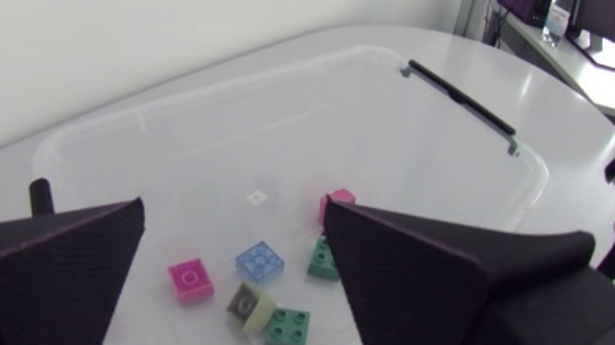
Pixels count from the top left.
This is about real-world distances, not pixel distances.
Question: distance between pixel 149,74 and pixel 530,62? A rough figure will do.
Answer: 1275mm

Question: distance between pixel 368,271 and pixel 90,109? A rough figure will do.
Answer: 509mm

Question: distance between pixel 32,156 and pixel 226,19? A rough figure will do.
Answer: 379mm

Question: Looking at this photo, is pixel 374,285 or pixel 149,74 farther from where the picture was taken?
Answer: pixel 149,74

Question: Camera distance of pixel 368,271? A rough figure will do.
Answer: 86mm

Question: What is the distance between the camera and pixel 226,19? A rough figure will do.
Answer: 546mm

